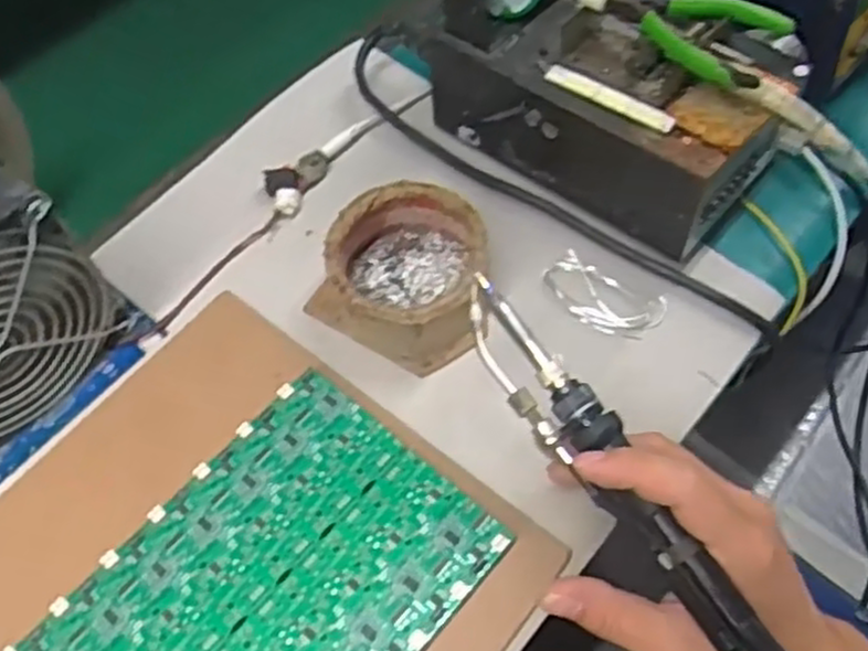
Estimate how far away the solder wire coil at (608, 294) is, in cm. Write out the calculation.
Endpoints: (545, 269), (656, 326)
Physical size ≈ 6.7 cm
Apparent size = √((656 − 545)² + (326 − 269)²) = 125 px
Focal length ≈ 830 px
Distance from the camera = focal length × physical size / apparent size = 830 × 6.7 / 125 = 44.5 cm
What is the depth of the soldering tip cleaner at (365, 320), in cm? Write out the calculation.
Endpoints: (447, 188), (395, 363)
Physical size ≈ 9.9 cm
Apparent size = √((447 − 395)² + (363 − 188)²) = 183 px
Distance from the camera = focal length × physical size / apparent size = 830 × 9.9 / 183 = 44.9 cm
